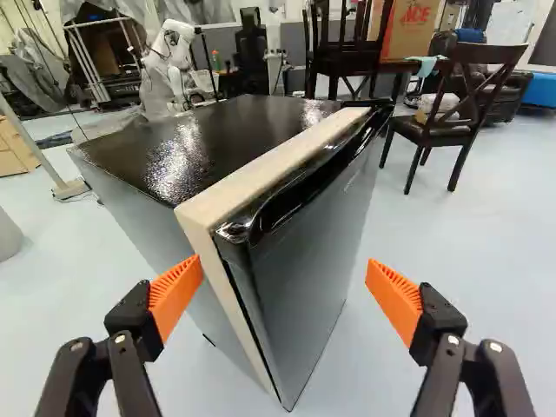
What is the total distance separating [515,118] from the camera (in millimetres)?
2882

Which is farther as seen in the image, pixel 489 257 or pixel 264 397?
pixel 489 257

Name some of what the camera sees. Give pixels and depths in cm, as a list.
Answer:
- fridge door (304, 253): 28.0 cm
- pale strip (260, 165): 24.6 cm

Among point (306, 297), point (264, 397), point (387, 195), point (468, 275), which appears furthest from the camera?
point (387, 195)

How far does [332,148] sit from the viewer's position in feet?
0.926

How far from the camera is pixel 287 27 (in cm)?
325.7

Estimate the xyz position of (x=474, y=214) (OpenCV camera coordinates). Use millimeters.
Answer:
(1251, -23, 1365)

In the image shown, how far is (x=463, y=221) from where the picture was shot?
1322 millimetres

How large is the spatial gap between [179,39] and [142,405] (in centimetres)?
260.2

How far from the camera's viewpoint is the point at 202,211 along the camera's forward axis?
0.185 meters

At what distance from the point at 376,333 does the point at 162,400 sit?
2.725ft

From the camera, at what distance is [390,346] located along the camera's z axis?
80.3 cm

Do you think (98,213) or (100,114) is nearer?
(98,213)

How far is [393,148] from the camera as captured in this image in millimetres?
2242

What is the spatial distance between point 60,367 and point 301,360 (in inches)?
20.85

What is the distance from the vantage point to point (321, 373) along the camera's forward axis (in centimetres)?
74.7

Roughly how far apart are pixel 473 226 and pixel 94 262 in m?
2.341

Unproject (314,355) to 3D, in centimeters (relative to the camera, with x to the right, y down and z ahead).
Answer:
(9.0, 44.6, 66.6)
